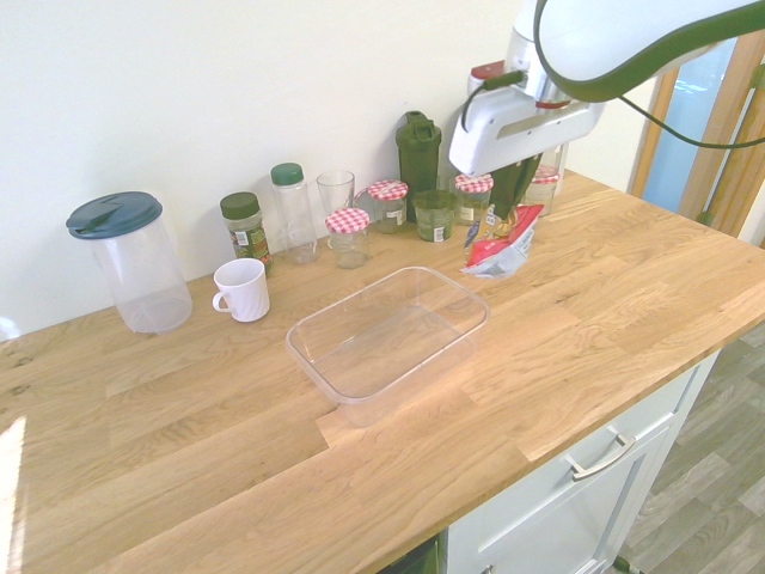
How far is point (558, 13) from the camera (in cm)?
32.0
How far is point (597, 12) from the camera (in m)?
0.30
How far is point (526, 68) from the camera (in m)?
0.45
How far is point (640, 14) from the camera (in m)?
0.29
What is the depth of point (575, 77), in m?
0.33
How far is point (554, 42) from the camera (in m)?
0.33
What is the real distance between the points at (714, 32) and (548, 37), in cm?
9.9
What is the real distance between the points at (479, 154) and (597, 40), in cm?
18.2
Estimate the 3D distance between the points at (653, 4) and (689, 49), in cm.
3.5
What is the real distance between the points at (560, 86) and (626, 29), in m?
0.06
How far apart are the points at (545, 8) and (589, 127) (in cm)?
27.1
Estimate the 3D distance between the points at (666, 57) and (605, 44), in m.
0.04
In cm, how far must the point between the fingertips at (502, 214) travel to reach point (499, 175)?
6.7
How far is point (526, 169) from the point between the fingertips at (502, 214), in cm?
7.6
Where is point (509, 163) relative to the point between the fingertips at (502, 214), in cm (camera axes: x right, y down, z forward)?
-1.3, -4.6, -8.3
